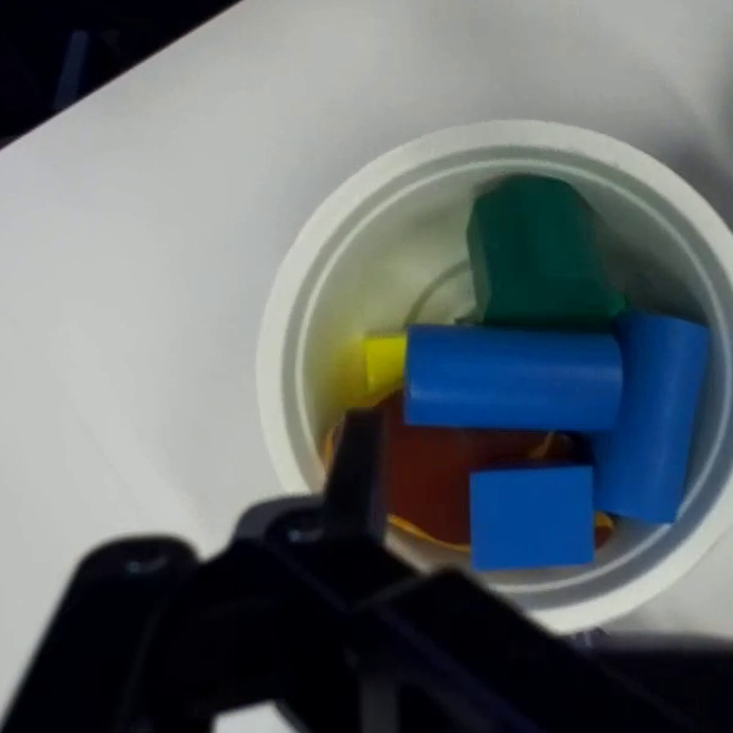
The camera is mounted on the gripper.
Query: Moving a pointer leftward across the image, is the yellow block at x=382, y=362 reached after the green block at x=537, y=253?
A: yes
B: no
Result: A: yes
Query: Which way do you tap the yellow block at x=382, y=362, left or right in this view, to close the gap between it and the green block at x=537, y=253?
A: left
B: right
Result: B: right
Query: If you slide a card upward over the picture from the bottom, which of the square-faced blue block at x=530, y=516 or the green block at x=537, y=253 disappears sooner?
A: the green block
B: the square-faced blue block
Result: B: the square-faced blue block
